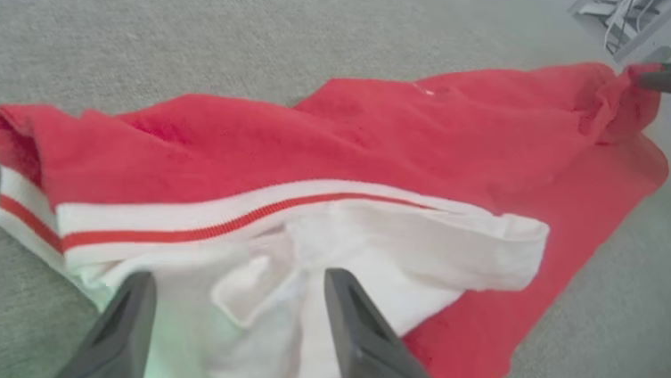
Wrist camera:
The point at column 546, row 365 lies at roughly 22 cm from the camera.
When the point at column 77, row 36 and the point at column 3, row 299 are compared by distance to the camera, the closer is the point at column 3, row 299.
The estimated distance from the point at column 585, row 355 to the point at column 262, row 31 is 23 cm.
